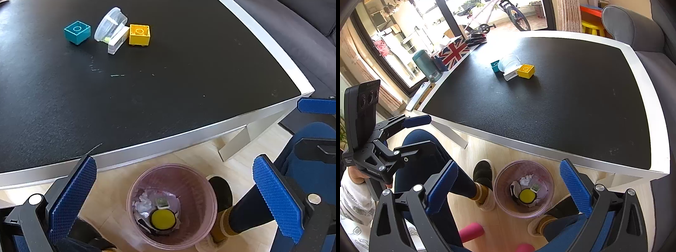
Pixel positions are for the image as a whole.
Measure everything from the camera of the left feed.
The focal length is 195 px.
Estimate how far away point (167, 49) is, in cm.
31.4
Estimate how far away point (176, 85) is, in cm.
27.1
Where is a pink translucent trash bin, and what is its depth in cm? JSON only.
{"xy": [201, 194], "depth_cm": 46.8}
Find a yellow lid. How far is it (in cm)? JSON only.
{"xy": [163, 218], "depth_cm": 51.6}
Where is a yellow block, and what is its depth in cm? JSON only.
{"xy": [139, 34], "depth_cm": 28.7}
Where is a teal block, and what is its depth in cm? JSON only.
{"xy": [76, 32], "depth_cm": 25.7}
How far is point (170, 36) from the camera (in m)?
0.34
